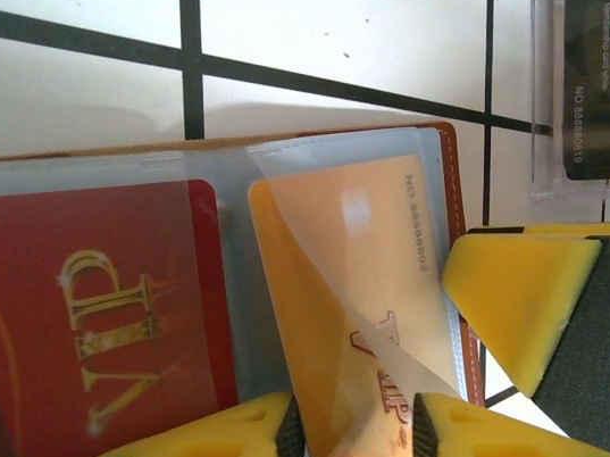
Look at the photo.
- the orange card at (353, 269) less than 42 mm from the end effector fingertips
= yes
